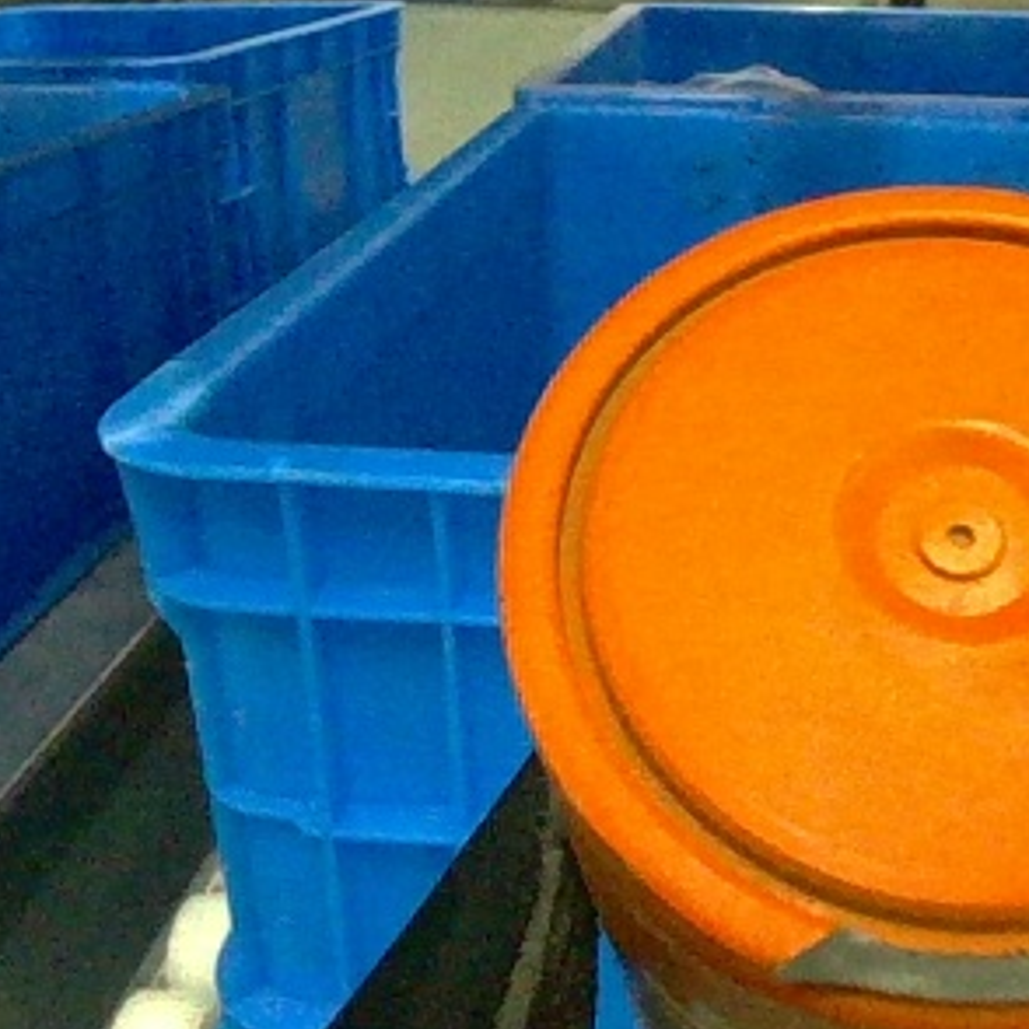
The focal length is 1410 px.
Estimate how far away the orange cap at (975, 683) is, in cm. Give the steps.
True size: about 3.6 cm
Endpoints: (948, 191), (991, 953)
Size in pixels = sqrt((991 - 948)^2 + (953 - 191)^2) = 763 px
Distance = focal length * true size / size in pixels = 1410 * 3.6 / 763 = 6.7 cm
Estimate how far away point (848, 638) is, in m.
0.064
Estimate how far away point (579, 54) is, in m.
0.792
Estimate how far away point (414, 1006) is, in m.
0.068
